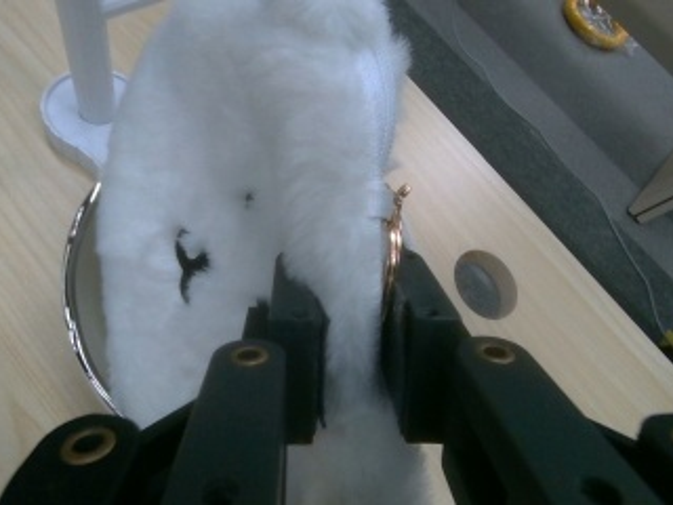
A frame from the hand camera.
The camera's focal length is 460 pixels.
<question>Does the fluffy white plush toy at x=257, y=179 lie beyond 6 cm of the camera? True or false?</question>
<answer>true</answer>
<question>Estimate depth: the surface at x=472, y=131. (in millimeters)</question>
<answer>1335 mm</answer>
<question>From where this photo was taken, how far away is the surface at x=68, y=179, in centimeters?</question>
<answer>24.1 cm</answer>
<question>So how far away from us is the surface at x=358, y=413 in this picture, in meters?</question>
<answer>0.087 m</answer>
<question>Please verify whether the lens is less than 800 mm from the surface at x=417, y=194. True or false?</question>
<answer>true</answer>
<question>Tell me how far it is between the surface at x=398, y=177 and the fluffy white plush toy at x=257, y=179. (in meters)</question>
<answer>0.228 m</answer>
